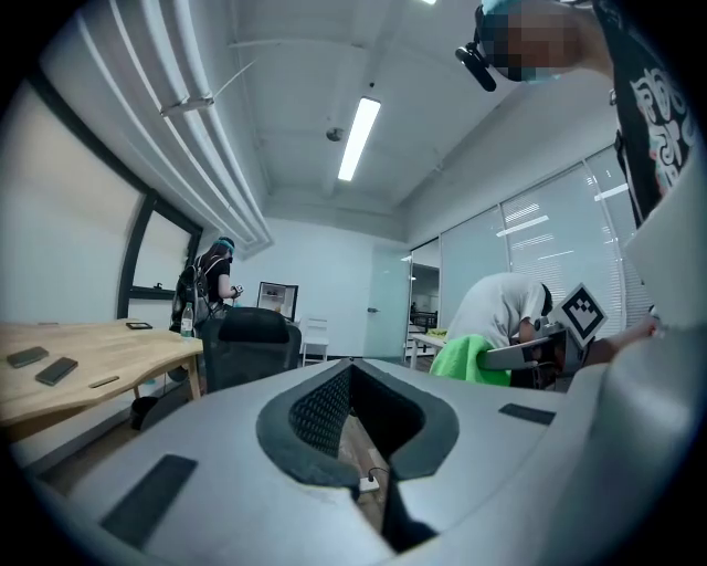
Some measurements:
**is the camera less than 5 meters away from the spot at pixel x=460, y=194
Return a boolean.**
true

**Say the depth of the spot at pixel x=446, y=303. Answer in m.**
~2.42 meters

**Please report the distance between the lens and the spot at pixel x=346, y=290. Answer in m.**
~3.20 meters

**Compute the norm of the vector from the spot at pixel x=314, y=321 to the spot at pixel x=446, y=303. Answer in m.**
~2.30 meters

